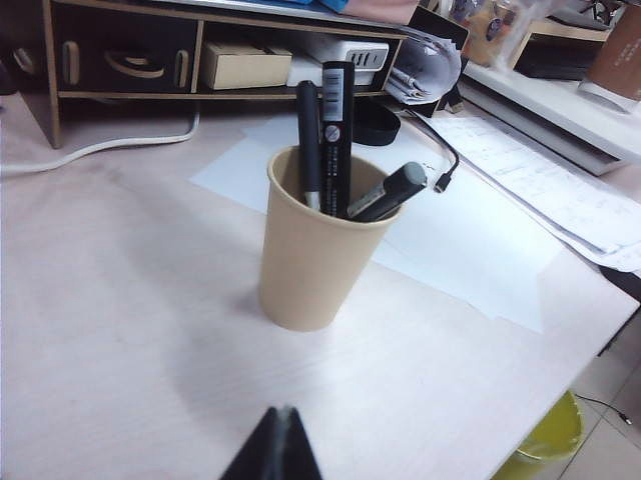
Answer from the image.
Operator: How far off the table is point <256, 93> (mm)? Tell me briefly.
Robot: Its height is 40 millimetres.
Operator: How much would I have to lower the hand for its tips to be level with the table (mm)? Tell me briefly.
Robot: The drop is 121 millimetres.
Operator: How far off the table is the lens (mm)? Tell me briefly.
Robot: It's 208 millimetres up.
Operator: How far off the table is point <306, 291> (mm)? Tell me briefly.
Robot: Its height is 42 millimetres.
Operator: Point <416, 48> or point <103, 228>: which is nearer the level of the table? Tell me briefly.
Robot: Point <103, 228> is lower.
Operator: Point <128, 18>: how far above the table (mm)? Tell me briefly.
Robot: It's 99 millimetres up.
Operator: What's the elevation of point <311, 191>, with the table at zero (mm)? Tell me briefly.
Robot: It's 89 millimetres up.
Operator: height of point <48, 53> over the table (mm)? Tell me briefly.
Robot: It's 74 millimetres up.
